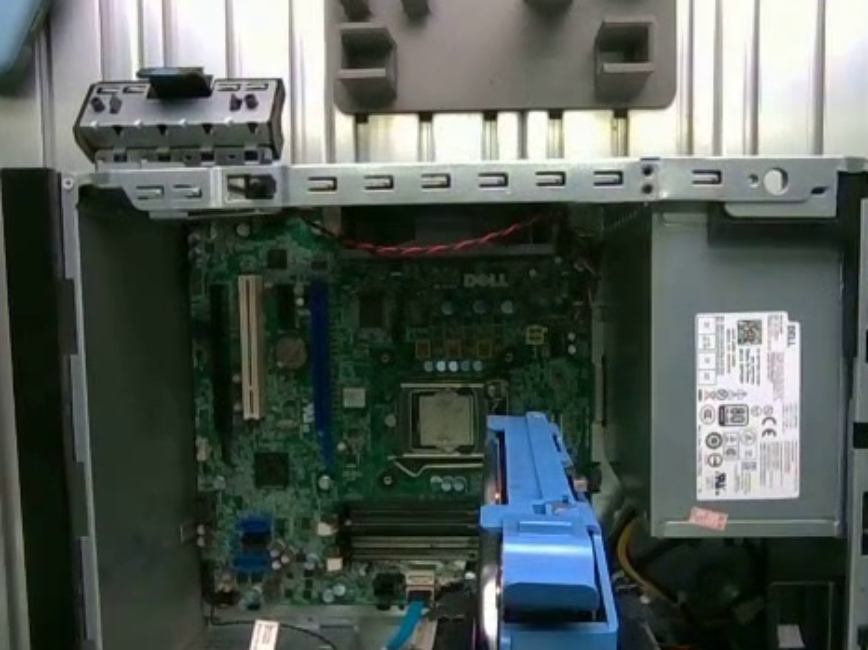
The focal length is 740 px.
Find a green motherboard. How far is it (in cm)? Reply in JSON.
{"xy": [351, 369], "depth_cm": 45.0}
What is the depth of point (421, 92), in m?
0.446
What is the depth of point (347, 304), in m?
0.447
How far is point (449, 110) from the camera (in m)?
0.447
